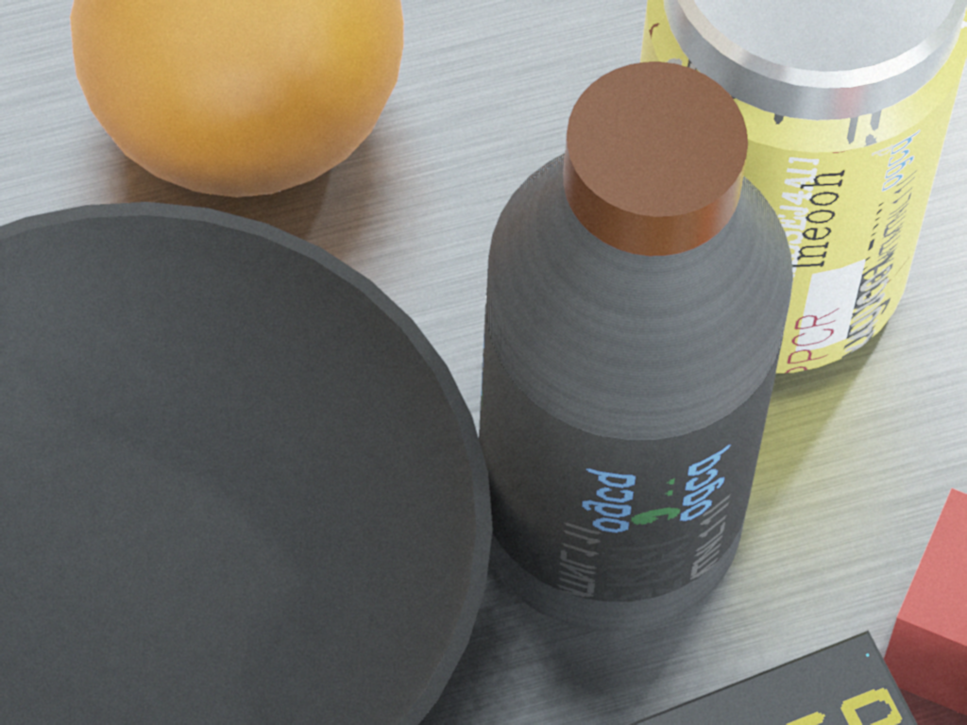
depth at the bottle near x=631, y=354: 590 mm
depth of the spot at x=871, y=41: 616 mm
estimated depth of the spot at x=746, y=718: 579 mm
the bottle near x=631, y=354 to the spot at x=203, y=720 dist: 132 mm
depth to the spot at x=555, y=224: 587 mm
